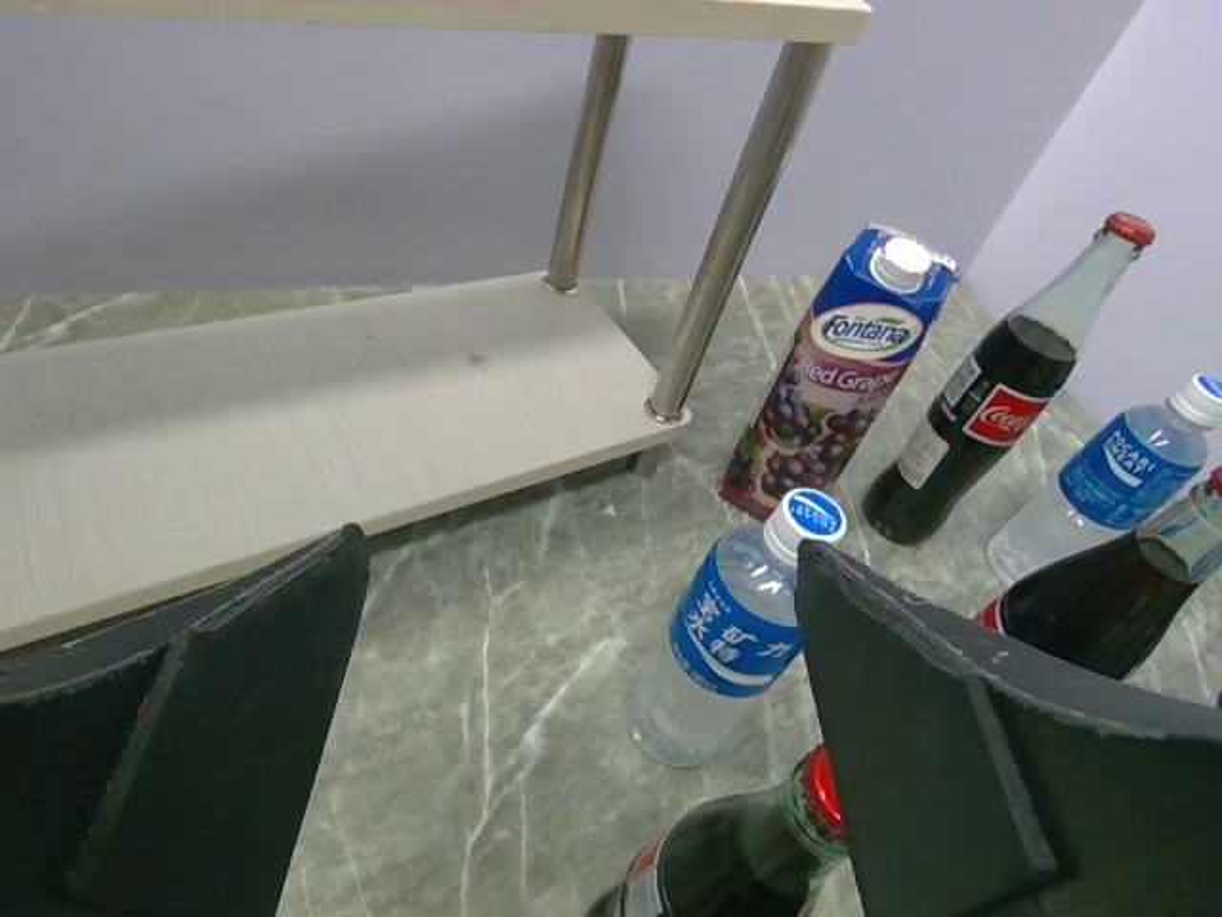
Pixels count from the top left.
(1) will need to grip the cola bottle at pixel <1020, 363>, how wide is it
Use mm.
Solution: I'd put it at 58 millimetres.
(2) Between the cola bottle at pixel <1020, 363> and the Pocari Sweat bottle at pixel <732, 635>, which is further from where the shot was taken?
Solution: The cola bottle.
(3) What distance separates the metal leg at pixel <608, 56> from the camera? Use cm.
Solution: Roughly 49.5 centimetres from the viewpoint.
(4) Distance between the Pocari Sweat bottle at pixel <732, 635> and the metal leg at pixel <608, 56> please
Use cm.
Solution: 38.5 centimetres
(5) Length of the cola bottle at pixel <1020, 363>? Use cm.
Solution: Roughly 28.4 centimetres.
